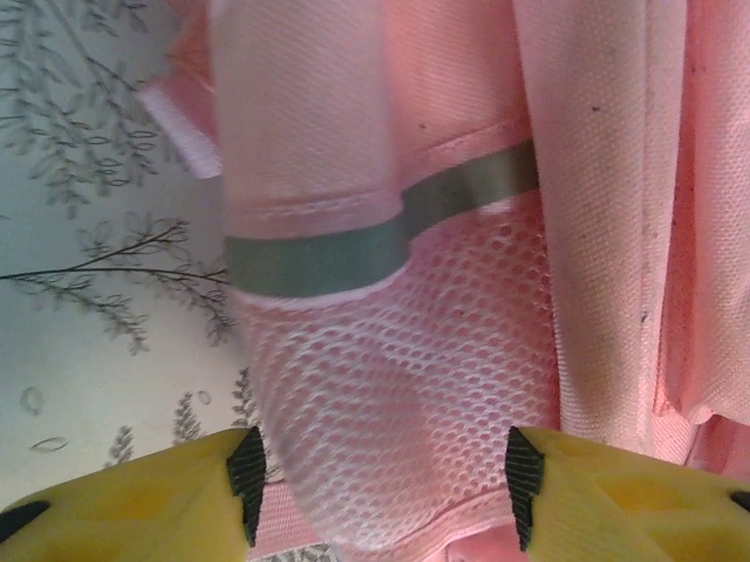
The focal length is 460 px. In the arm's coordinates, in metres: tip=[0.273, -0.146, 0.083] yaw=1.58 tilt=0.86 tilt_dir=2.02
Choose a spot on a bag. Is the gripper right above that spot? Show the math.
Bag: pixel (609, 176)
Spot straight below the gripper: (383, 446)
Offset right in the image ≈ 0.031 m
Offset up in the image ≈ 0.054 m
Image right, in the arm's axes = (cos(yaw), sin(yaw)) = (cos(1.58), sin(1.58)) = (-0.009, 1.000)
Image up, in the arm's axes = (-sin(yaw), cos(yaw)) = (-1.000, -0.009)
Move = offset right * image right + offset up * image up = 0.031 * (-0.009, 1.000) + 0.054 * (-1.000, -0.009) = (-0.054, 0.031) m
New position = tip + move = (0.273, -0.146) + (-0.054, 0.031) = (0.219, -0.115) m
Distance to move = sqrt((-0.054)^2 + 0.031^2) = 0.062 m
Lined up (within 0.02 m)? 0.062 >= 0.02, so no
